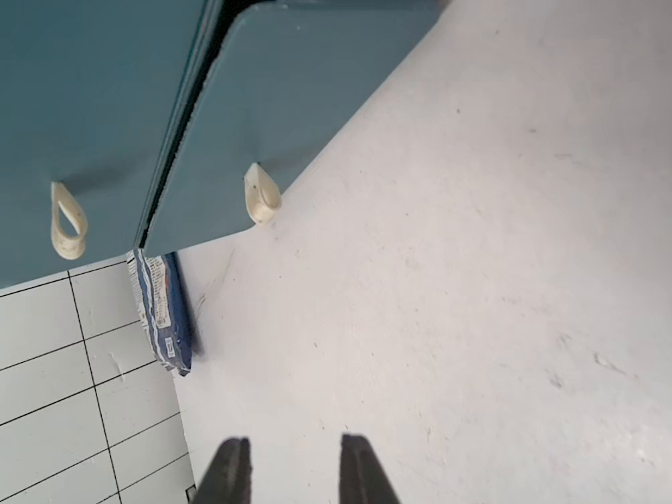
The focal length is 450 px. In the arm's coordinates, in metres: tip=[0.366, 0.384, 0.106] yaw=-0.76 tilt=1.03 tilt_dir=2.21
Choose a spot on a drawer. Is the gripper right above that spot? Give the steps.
Drawer: at (15, 81)
Going straight down, the gripper lands at: (540, 335)
Error right in the image ≈ -0.061 m
Error up in the image ≈ 0.070 m
Image right, in the arm's axes = (cos(yaw), sin(yaw)) = (cos(-0.76), sin(-0.76)) = (0.725, -0.689)
Image up, in the arm's axes = (-sin(yaw), cos(yaw)) = (0.689, 0.725)
Move = error right × image right + error up × image up = -0.061 × (0.725, -0.689) + 0.070 × (0.689, 0.725) = (0.004, 0.093) m
Goal = tip + move = (0.366, 0.384) + (0.004, 0.093) = (0.370, 0.477) m
Length of the move = √(0.004² + 0.093²) = 0.093 m
Lined up (within 0.02 m)? 0.093 ≥ 0.02, so no
